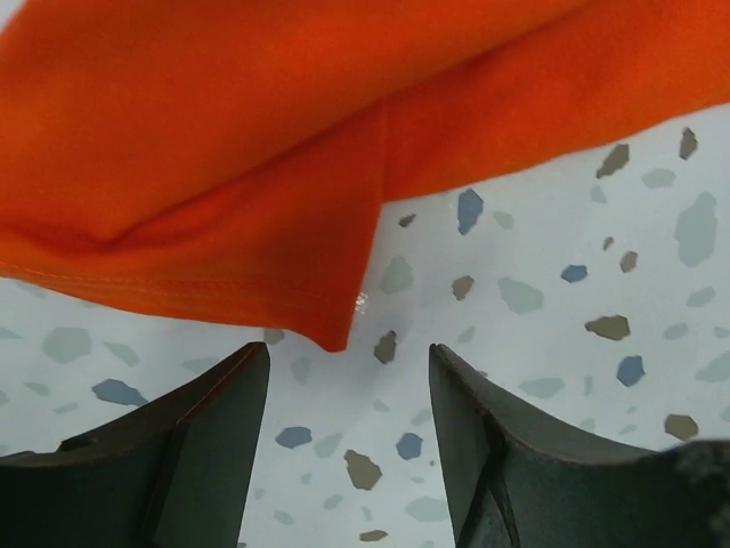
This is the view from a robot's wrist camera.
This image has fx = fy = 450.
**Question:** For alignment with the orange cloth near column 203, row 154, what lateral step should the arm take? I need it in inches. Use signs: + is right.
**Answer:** -1.4

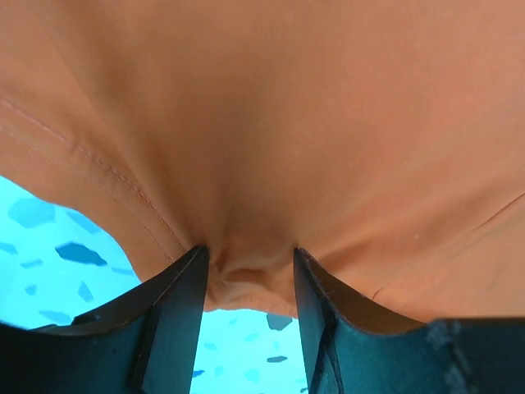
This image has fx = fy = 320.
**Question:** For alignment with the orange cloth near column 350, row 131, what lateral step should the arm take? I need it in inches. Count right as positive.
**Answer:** 1.6

